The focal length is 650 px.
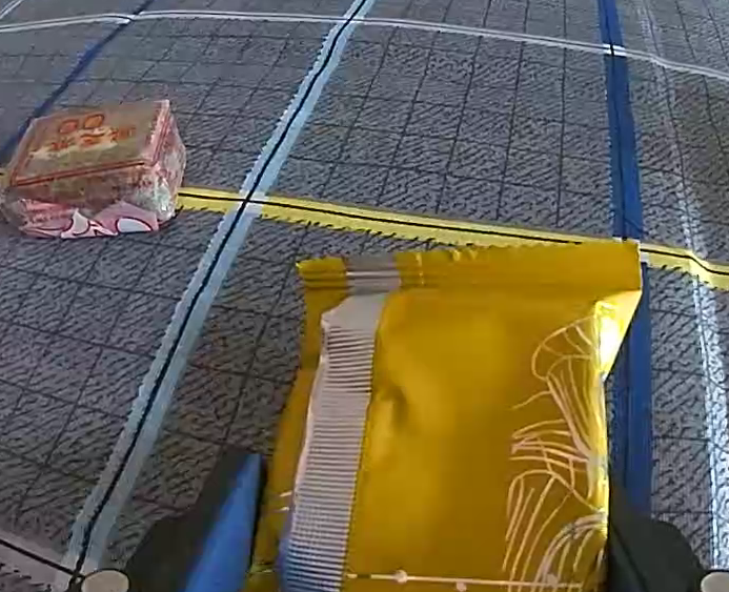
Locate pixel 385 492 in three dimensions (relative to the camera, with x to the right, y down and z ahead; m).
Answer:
(0.003, 0.032, 0.102)

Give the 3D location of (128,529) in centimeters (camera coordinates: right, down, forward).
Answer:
(-4.9, 4.8, 12.1)

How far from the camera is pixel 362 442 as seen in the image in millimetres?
109

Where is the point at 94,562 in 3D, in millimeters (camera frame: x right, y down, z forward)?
(-56, 54, 116)

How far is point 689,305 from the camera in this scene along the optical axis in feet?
0.482

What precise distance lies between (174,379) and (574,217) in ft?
0.365

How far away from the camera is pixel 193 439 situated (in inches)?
5.26

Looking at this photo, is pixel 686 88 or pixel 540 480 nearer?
pixel 540 480

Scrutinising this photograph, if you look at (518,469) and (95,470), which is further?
(95,470)

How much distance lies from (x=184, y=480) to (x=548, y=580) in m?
0.077

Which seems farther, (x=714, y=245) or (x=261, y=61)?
(x=261, y=61)

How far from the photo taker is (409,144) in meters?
0.191

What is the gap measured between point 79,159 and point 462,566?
140mm

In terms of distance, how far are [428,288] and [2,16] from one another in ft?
1.008

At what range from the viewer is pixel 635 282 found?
114 millimetres

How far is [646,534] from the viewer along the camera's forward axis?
0.086m

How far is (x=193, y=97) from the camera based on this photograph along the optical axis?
214mm

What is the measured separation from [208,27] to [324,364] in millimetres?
188

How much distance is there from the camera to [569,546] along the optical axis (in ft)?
0.289

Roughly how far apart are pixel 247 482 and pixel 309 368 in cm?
2.5

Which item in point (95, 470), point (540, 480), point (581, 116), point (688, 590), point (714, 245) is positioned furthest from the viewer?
point (581, 116)

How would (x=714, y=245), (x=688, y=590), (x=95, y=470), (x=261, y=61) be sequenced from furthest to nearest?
(x=261, y=61) > (x=714, y=245) > (x=95, y=470) > (x=688, y=590)

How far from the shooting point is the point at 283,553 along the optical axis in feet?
0.331
